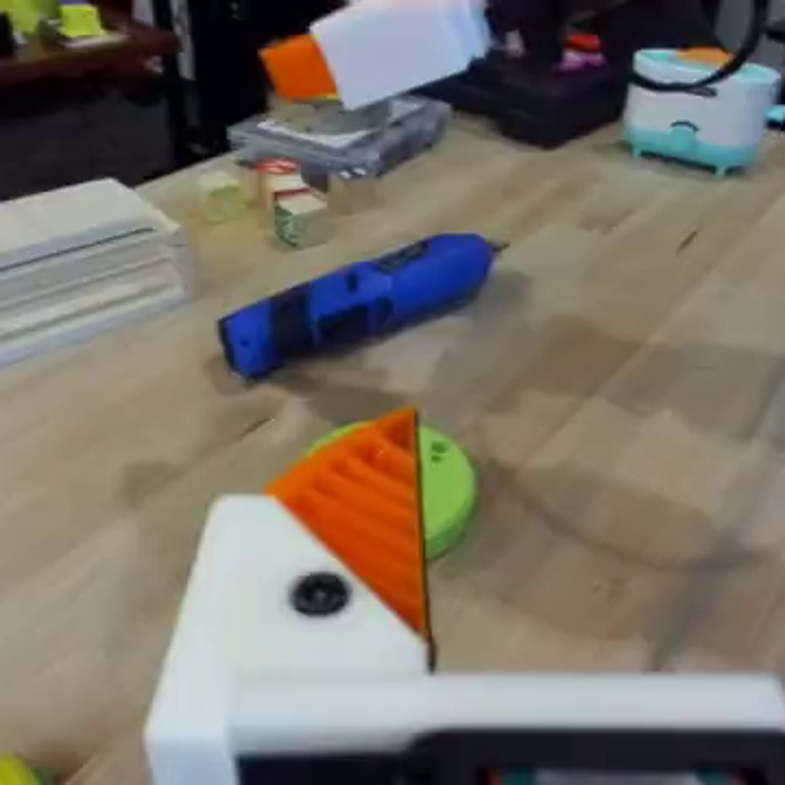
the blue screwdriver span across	4.7 cm
